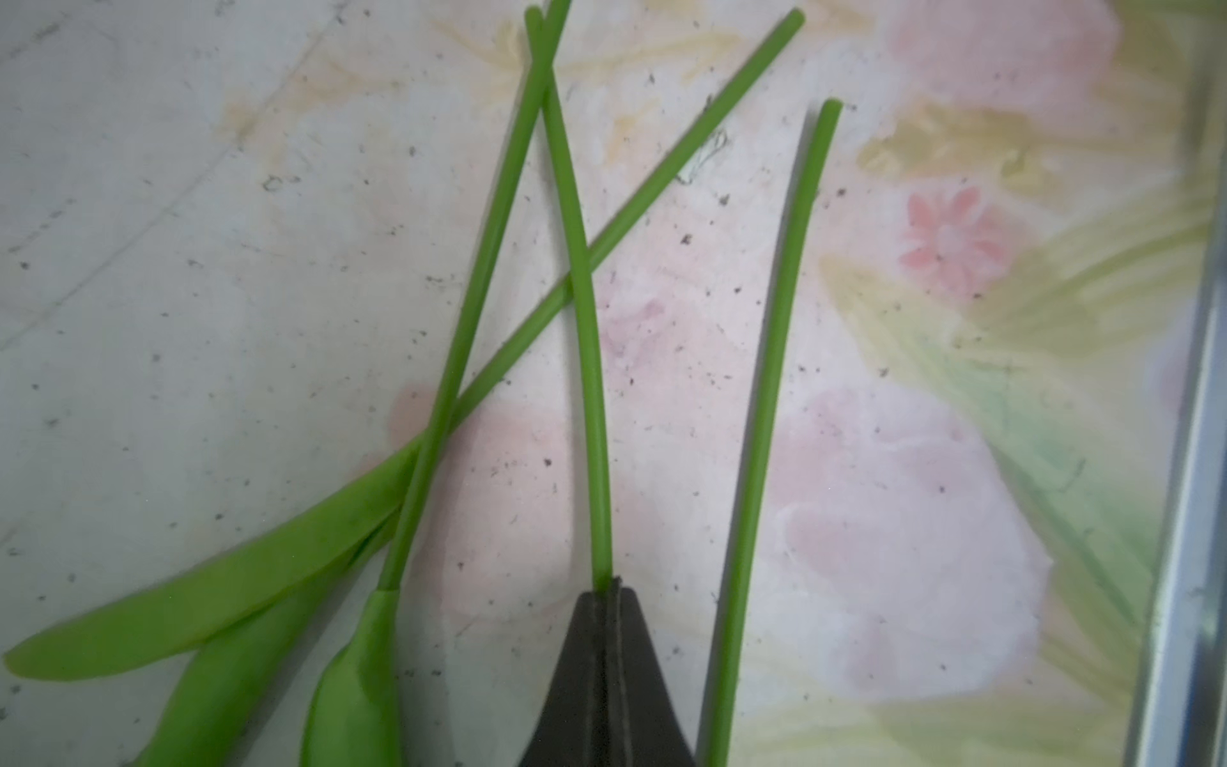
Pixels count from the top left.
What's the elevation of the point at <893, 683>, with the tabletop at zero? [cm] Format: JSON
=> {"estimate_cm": 0}
